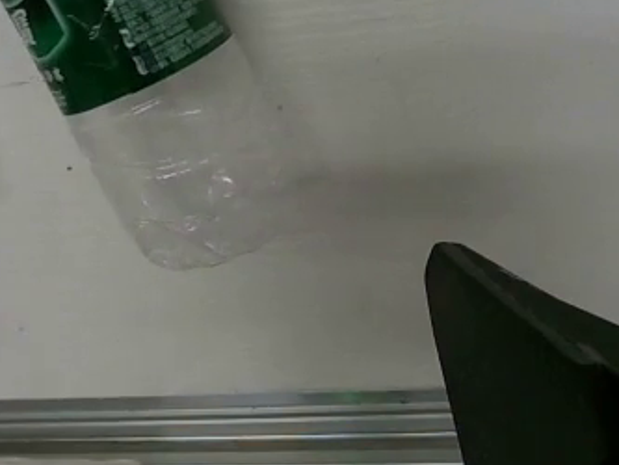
additional distance the point at (281, 398) beyond the point at (380, 127) (m)	0.066
depth at the point at (549, 205) (m)	0.290
lens-to-point at (447, 110) distance (m)	0.274
camera-to-point at (573, 4) distance (m)	0.255
the point at (365, 268) / the point at (380, 127) distance (m)	0.062
